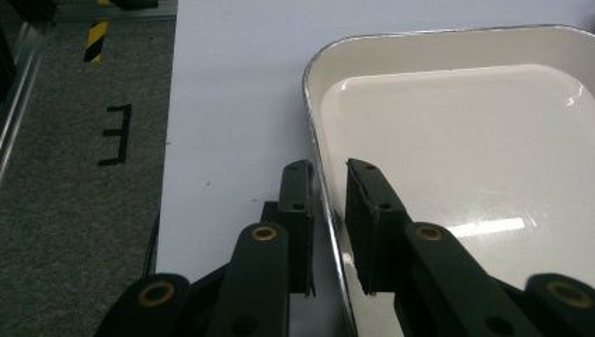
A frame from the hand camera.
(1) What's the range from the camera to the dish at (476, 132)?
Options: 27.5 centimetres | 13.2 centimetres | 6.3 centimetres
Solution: 13.2 centimetres
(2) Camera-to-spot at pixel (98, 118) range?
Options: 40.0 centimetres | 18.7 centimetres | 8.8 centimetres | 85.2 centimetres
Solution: 85.2 centimetres
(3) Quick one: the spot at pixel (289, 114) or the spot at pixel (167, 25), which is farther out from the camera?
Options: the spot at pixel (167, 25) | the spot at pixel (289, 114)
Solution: the spot at pixel (167, 25)
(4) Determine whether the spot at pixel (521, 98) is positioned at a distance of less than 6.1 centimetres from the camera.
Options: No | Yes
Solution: No
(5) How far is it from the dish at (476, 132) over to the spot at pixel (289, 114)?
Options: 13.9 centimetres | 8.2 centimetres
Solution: 8.2 centimetres
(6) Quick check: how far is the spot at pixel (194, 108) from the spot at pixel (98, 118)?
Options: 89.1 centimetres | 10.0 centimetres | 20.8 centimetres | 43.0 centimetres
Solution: 89.1 centimetres
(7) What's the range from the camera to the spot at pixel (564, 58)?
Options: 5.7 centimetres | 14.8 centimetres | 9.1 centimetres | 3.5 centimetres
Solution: 14.8 centimetres
